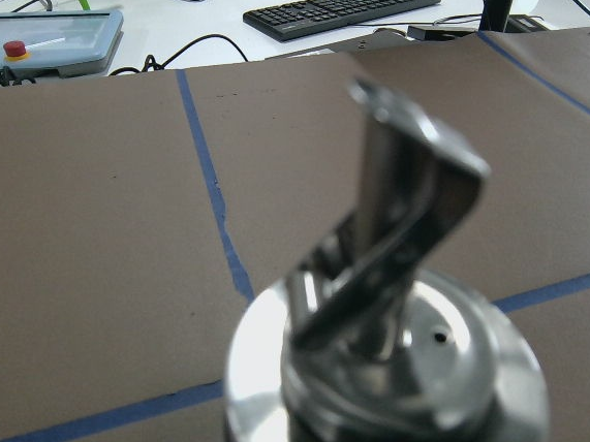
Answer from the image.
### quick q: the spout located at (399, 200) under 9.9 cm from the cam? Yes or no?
no

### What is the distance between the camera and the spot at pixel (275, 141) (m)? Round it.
Roughly 0.44 m from the viewpoint.

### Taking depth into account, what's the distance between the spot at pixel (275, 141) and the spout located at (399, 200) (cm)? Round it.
Somewhere around 30 cm.

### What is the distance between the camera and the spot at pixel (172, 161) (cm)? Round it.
That's 41 cm.

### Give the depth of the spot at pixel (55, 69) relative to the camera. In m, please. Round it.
Roughly 0.73 m from the viewpoint.

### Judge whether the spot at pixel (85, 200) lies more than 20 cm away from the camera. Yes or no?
yes

